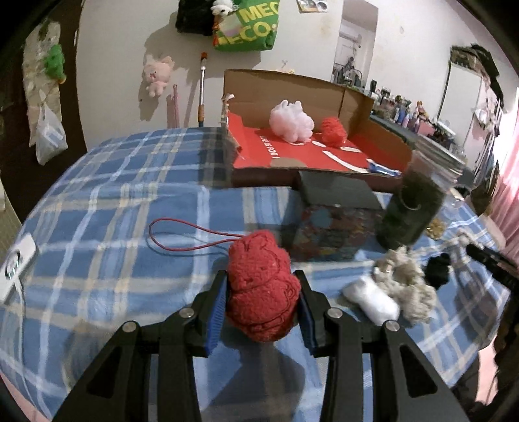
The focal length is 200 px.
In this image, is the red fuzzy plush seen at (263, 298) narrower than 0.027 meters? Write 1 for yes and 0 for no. 0
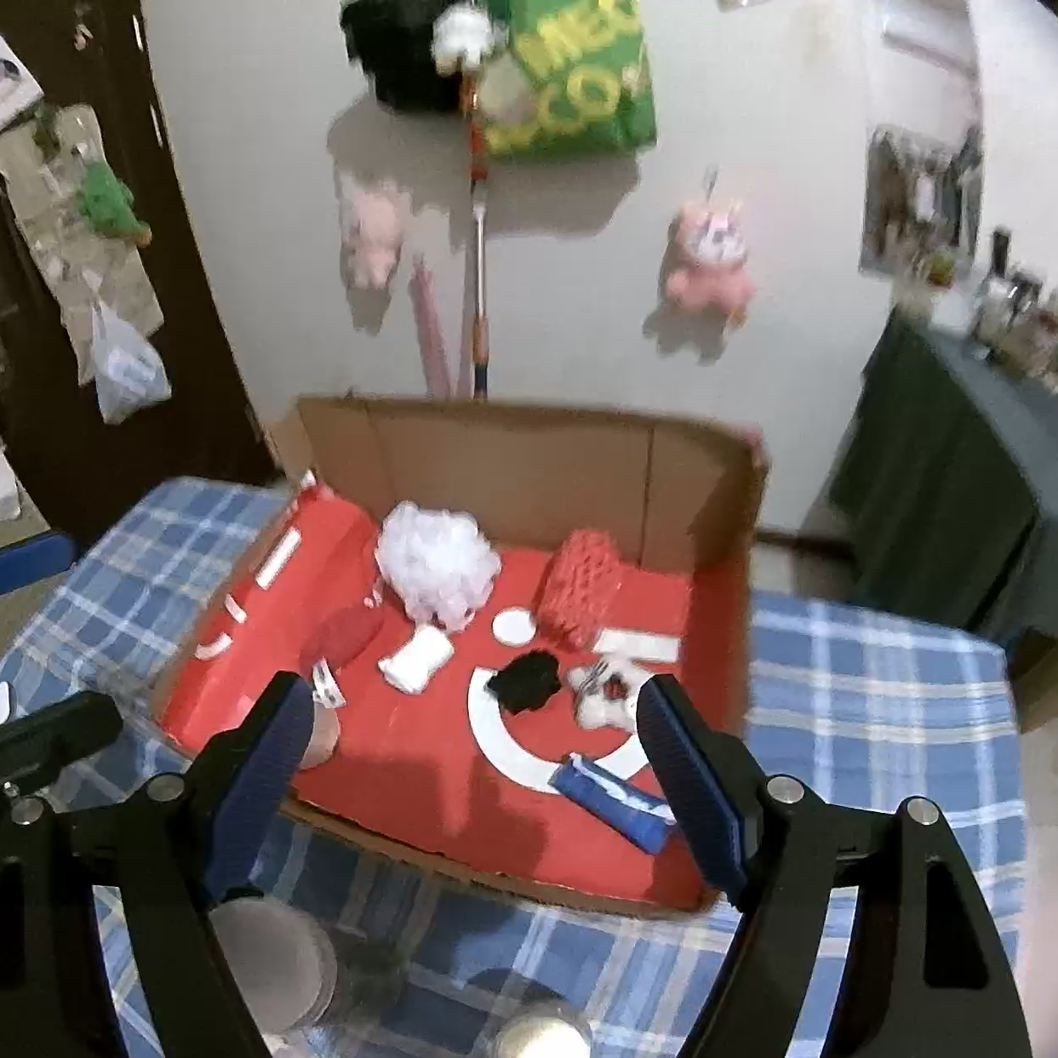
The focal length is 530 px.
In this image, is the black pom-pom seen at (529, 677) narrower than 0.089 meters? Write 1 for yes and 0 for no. 1
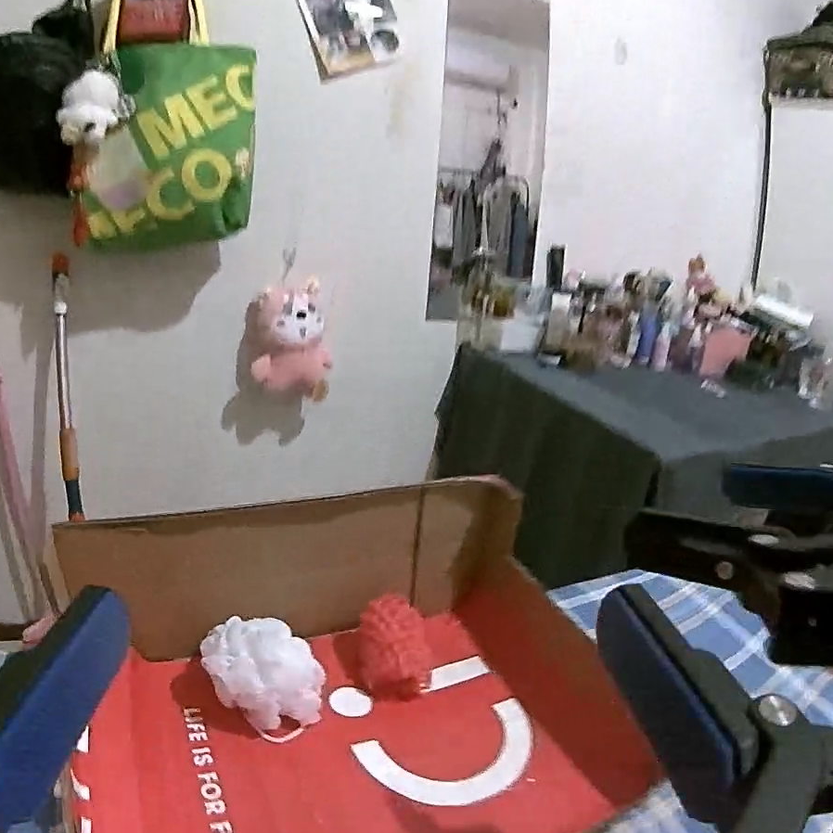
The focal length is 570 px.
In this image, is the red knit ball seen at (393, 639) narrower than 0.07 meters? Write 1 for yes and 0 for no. 1
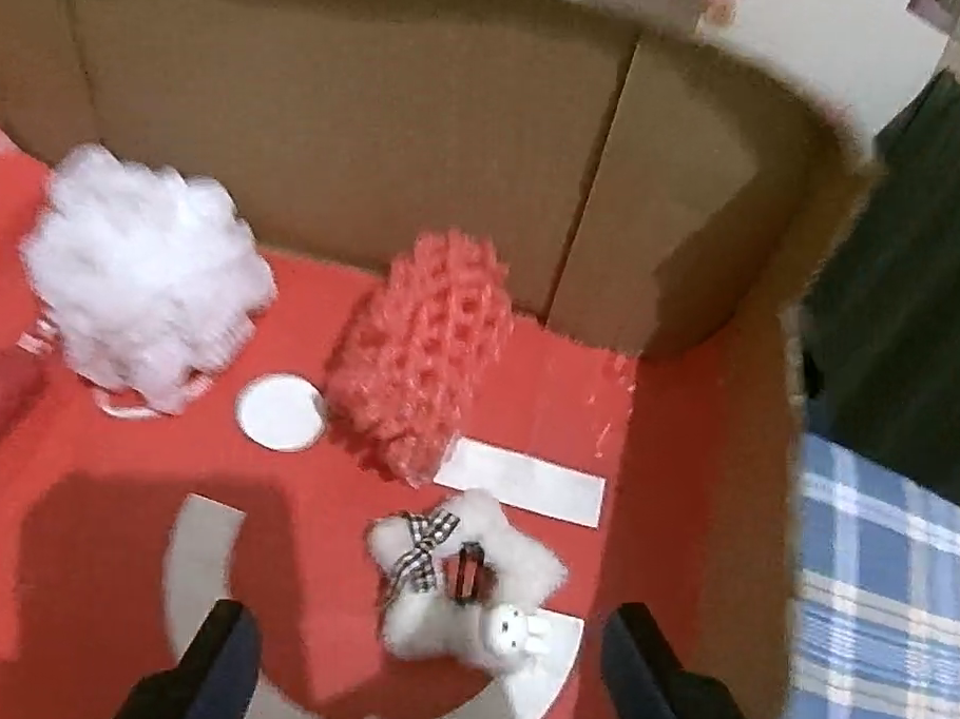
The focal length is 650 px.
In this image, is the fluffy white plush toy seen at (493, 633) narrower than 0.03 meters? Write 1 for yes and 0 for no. 0
